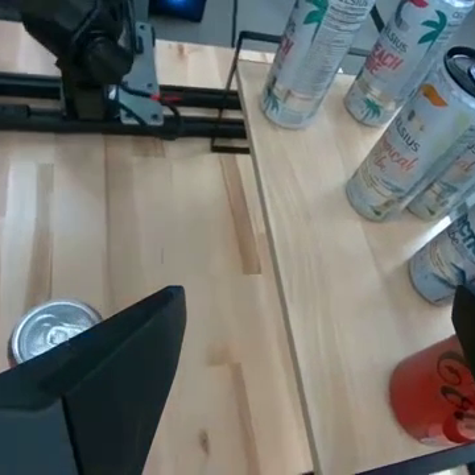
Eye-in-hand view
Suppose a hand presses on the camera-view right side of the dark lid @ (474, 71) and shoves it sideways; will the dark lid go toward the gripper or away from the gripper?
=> toward the gripper
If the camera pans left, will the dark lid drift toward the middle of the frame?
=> no
